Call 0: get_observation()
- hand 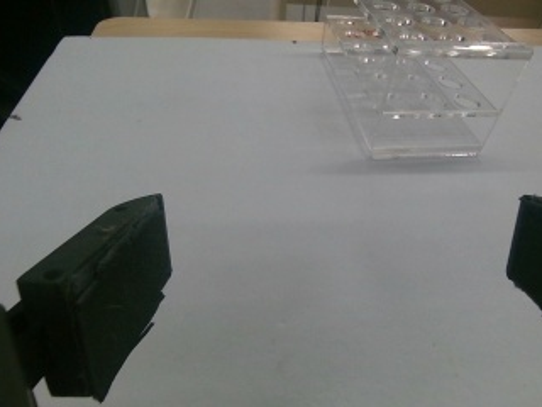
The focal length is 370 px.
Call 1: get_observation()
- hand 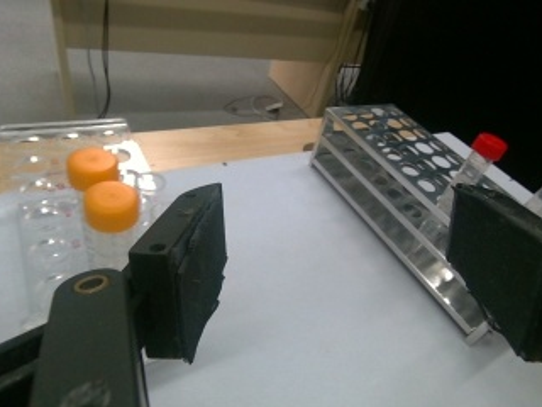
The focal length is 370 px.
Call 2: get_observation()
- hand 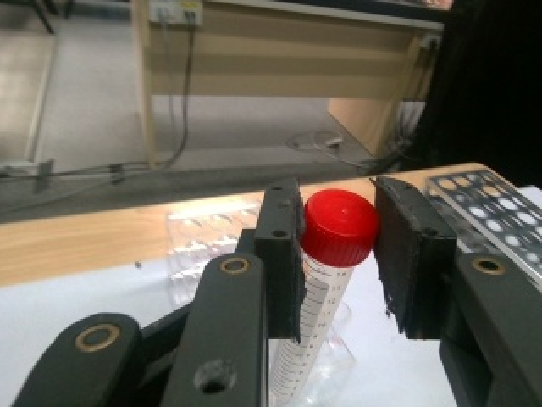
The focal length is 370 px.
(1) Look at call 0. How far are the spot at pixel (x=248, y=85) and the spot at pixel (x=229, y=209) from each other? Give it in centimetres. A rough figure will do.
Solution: 13
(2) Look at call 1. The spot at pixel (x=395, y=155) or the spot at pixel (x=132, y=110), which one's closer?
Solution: spot at pixel (x=395, y=155)
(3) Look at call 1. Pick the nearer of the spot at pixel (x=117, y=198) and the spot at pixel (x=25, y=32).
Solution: spot at pixel (x=117, y=198)
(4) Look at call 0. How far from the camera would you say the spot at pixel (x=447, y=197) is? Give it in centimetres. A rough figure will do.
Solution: 21
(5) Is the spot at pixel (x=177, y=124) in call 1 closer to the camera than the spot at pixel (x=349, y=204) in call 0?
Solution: nope
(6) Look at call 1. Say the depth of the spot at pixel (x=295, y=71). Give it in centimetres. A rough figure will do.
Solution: 207
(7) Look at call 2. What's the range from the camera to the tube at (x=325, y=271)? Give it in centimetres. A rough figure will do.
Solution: 11
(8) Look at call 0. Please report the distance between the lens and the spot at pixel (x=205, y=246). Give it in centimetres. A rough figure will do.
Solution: 18
